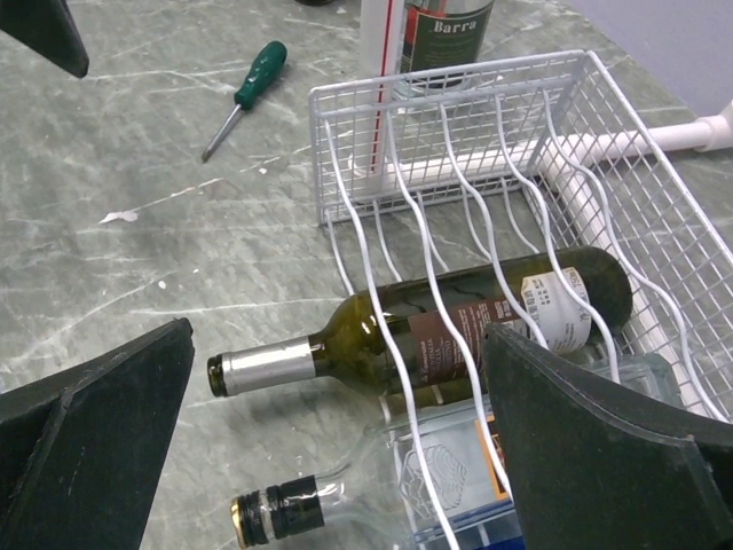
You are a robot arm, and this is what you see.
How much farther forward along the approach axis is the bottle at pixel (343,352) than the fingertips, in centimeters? The bottle at pixel (343,352) is 8.7 centimeters ahead.
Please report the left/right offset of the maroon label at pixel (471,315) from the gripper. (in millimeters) Around 81 millimeters right.
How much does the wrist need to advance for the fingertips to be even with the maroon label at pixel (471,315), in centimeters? I'd say 10.4 centimeters.
